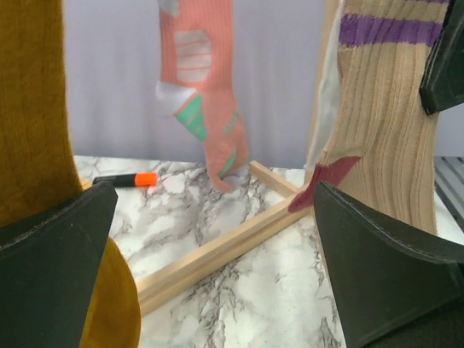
**Question:** In 'from the camera, the orange-tipped black marker seen at x=134, y=179 is on the ___ of the striped sock seen at x=376, y=155', which option is incorrect, left or right?
**Answer:** right

**Question:** If you cut out the striped sock seen at x=376, y=155 and the orange-tipped black marker seen at x=134, y=179 and pasted them in a row reversing their left-to-right order, which would be leftmost, the striped sock seen at x=376, y=155 or the orange-tipped black marker seen at x=134, y=179?
**Answer:** the striped sock

